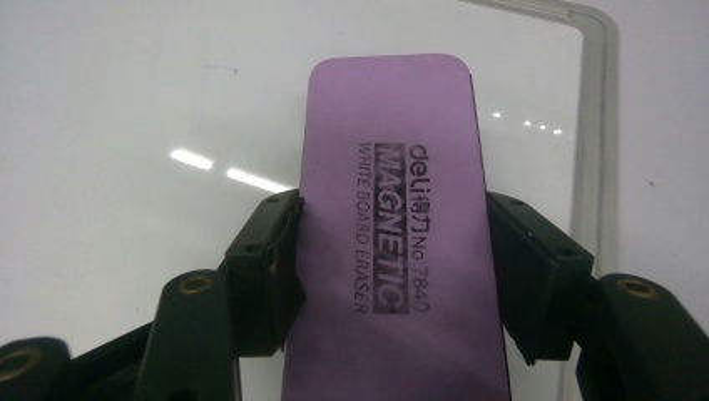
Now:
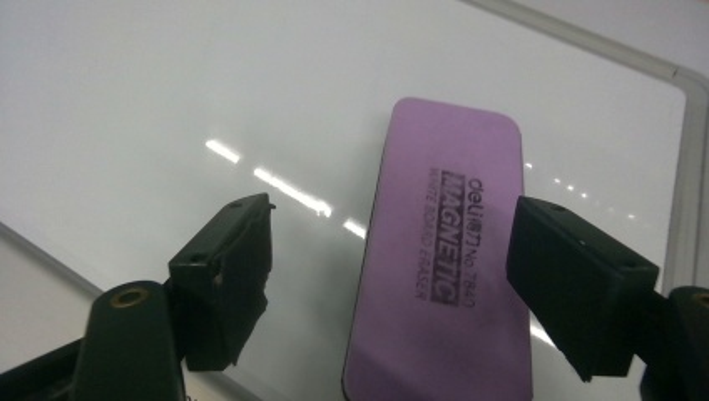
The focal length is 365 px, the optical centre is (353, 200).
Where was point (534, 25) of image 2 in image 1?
out of view
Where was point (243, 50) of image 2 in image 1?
[117, 72]
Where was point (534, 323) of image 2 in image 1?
hidden
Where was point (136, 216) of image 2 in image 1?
[19, 276]
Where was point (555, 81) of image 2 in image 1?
[452, 42]
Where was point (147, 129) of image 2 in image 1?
[21, 178]
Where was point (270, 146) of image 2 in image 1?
[157, 171]
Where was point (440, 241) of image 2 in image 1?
moved
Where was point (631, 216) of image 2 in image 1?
[538, 170]
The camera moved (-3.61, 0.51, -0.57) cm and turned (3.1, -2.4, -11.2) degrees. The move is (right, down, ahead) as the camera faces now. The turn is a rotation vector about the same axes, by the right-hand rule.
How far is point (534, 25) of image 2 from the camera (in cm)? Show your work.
Match in image 1: out of view, so can't triangulate
Depth by eye ≈ 21.4 cm
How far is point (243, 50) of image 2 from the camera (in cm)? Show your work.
Match in image 1: (117, 72)
Lens distortion: small
With the camera's turn undone = (117, 72) rotated by (-3.1, 2.4, 11.2) degrees = (168, 57)
Shift in x = 168 - 243 = -75 px
Pixels from centre = 168 - 353 = -185 px
Depth = (focal length · move right - pixels from centre · move ahead) / shift = (365 · (-3.61) - (-185) · (-0.57)) / (-75) = (-1317.65 - 105.45) / (-75) = -1423.1 / (-75) = 19.0 cm
